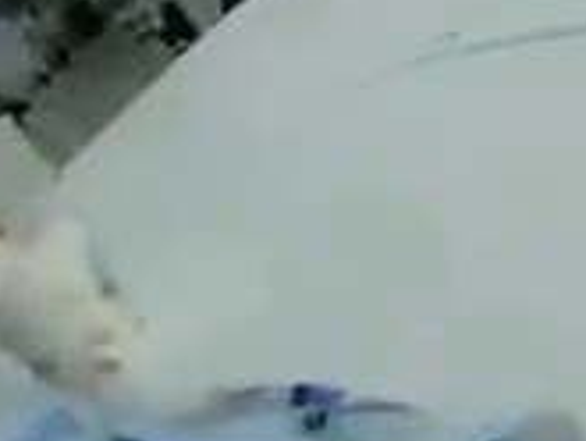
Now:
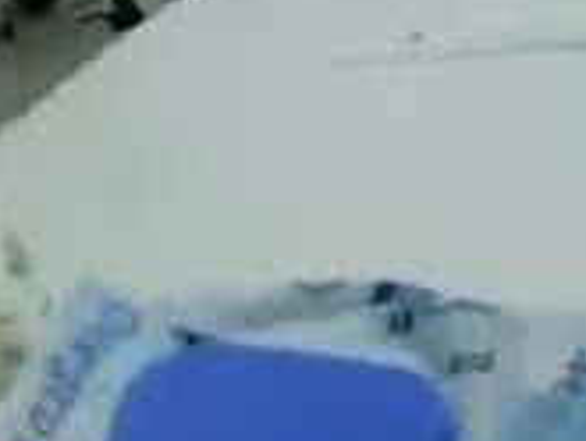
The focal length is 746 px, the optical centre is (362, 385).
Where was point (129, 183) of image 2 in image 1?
[201, 199]
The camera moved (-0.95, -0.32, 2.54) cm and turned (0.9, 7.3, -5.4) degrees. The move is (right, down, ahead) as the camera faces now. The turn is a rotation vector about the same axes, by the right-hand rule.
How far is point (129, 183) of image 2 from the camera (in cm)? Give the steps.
Same point in image 1: (201, 199)
Lens distortion: too large to triangulate
Depth by eye ≈ 40.5 cm
